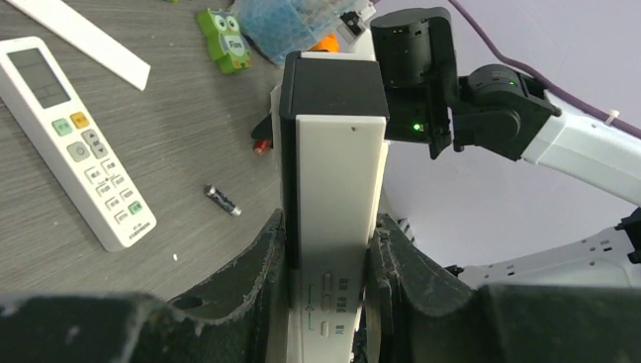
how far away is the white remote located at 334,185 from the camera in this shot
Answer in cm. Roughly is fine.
10
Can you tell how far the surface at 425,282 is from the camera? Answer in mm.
83
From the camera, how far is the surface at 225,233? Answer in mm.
412
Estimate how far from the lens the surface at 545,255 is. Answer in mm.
482
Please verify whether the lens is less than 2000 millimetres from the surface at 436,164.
Yes
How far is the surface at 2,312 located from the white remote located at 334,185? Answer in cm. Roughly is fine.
7
